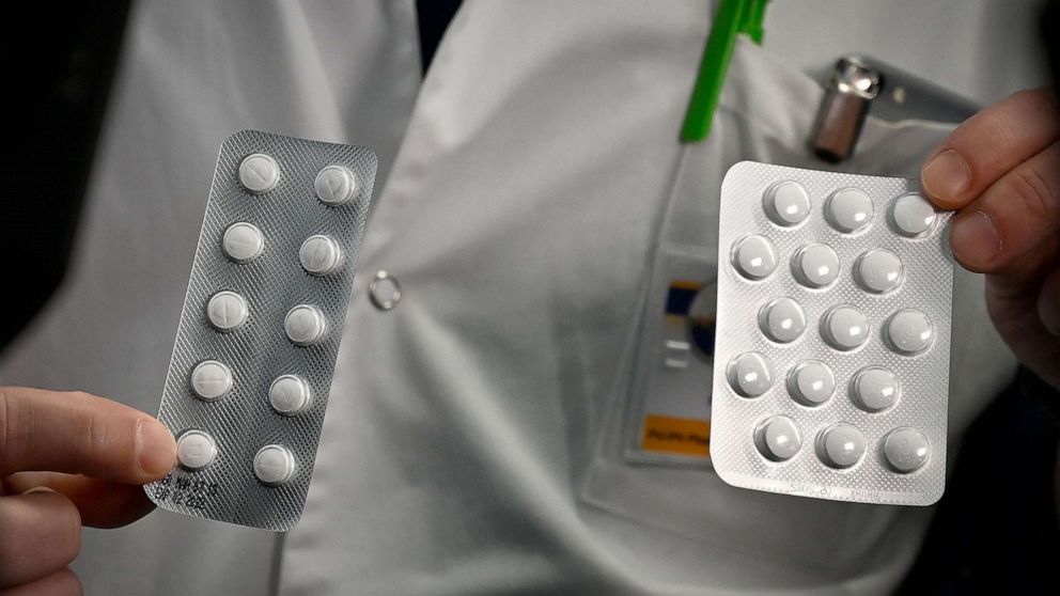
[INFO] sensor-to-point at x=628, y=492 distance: 325mm
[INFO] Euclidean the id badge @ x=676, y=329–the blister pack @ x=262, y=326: 124mm
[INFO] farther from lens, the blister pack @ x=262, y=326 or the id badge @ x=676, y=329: the id badge
